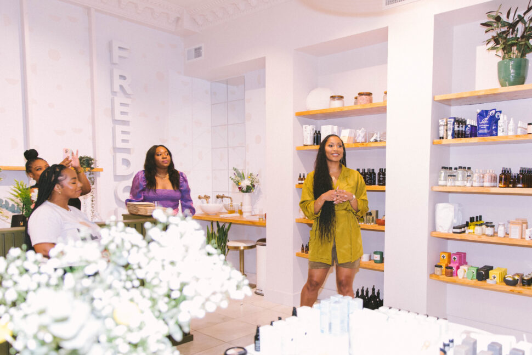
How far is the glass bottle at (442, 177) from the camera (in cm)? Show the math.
Opposite edges: (444, 166), (441, 186)
True span ~ 16.4 cm
Apparent span = sqrt((444 - 441)**2 + (186 - 166)**2) = 20 px
Focal length ~ 390 px
Depth = focal length * true span / apparent span = 390 * 16.4 / 20 = 319.8 cm
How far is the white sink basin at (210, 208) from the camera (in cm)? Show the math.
Opposite edges: (199, 207), (223, 207)
True span ~ 31.7 cm
Apparent span = 223 - 199 = 24 px
Depth = focal length * true span / apparent span = 390 * 31.7 / 24 = 515.1 cm
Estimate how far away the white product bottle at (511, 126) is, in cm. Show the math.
Opposite edges: (511, 117), (511, 135)
True span ~ 13.2 cm
Apparent span = 135 - 117 = 18 px
Depth = focal length * true span / apparent span = 390 * 13.2 / 18 = 286.0 cm
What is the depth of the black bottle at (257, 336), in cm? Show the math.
Opposite edges: (257, 325), (257, 351)
True span ~ 10.1 cm
Apparent span = 351 - 325 = 26 px
Depth = focal length * true span / apparent span = 390 * 10.1 / 26 = 151.5 cm
